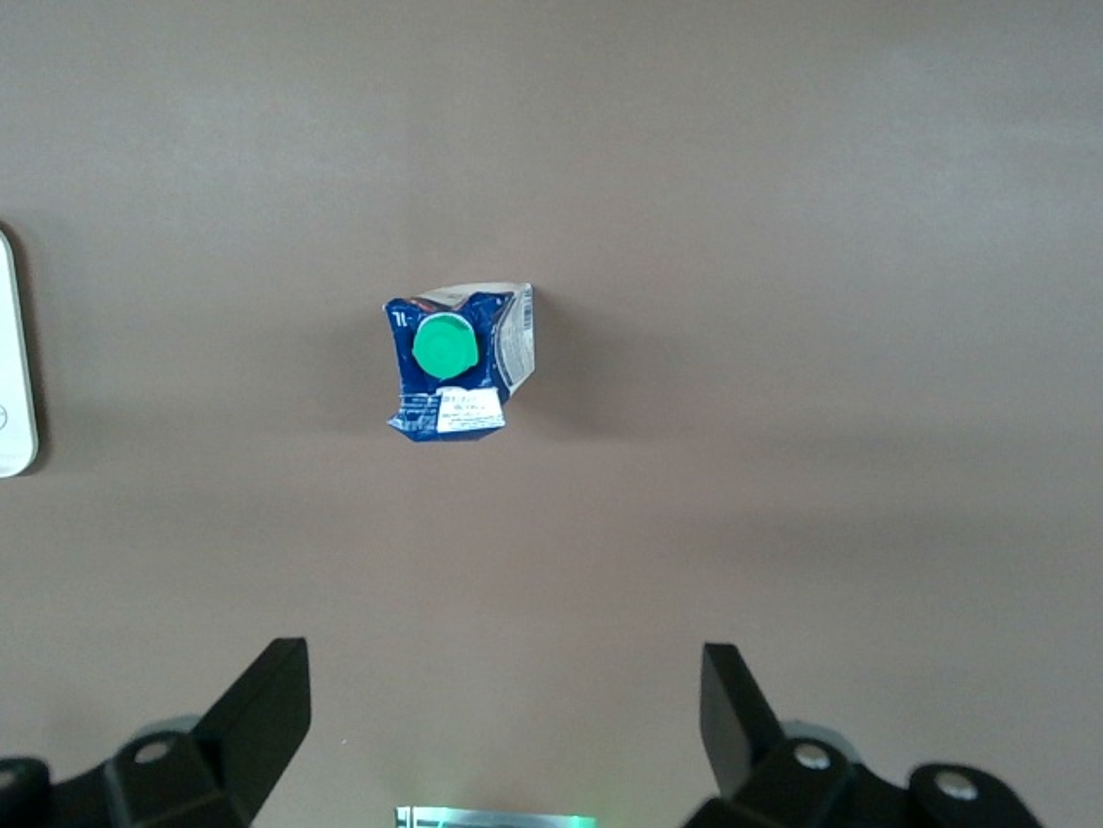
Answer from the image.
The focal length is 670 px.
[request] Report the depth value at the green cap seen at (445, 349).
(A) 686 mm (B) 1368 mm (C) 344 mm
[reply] C
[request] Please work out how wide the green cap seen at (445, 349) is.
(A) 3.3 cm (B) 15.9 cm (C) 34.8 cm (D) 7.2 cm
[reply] A
